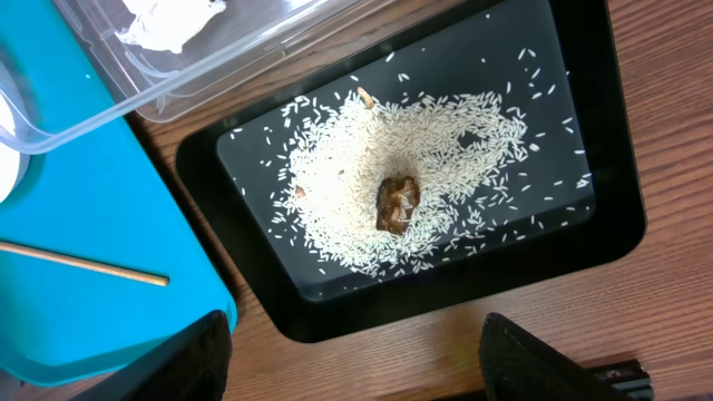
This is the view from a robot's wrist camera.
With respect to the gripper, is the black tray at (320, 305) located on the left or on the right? Left, that's it.
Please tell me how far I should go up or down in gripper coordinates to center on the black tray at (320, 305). Move 15.0 cm down.
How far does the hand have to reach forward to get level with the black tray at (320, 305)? About 18.3 cm, forward only.
